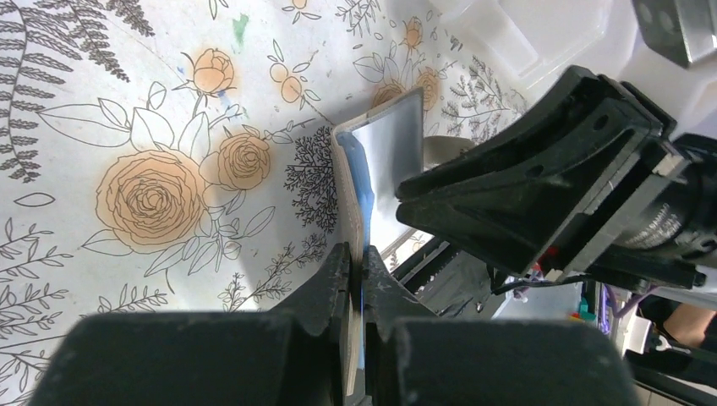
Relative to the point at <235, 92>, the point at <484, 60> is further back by 95 millimeters.
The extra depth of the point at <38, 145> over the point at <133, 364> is 84 millimeters.
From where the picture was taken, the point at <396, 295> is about 91 millimeters away.
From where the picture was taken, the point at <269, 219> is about 182 millimeters away.
